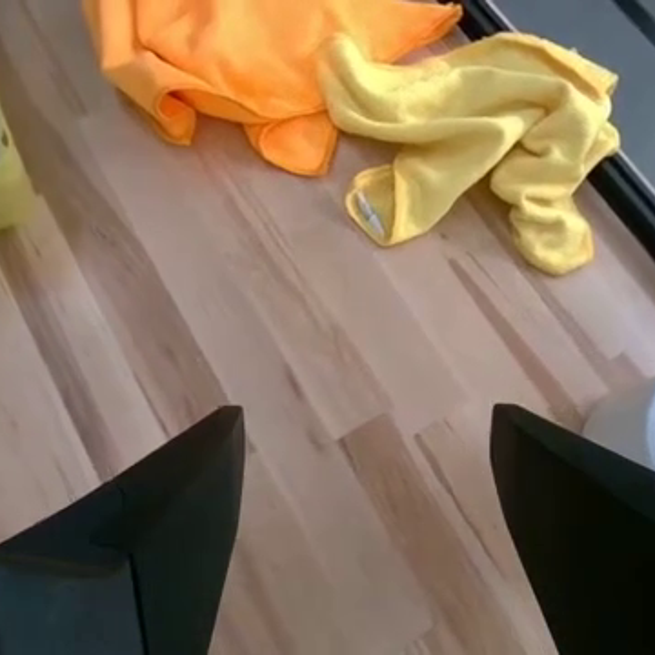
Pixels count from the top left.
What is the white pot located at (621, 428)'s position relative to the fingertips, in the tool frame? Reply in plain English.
The TCP reaches the white pot after a tool-frame translation of 164mm to the right, 118mm down and 201mm forward.
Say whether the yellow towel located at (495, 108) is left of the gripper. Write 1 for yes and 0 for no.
0
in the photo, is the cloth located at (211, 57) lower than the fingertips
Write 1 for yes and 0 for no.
0.
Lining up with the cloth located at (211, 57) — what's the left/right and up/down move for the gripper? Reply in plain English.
The planar move that aligns the end effector with the cloth located at (211, 57) is 89mm to the left and 90mm up.
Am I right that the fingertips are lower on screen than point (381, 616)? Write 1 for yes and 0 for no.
0.
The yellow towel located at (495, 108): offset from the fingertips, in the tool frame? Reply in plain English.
The hand-frame displacement from the fingertips to the yellow towel located at (495, 108) is 115mm to the right, 55mm up and 350mm forward.
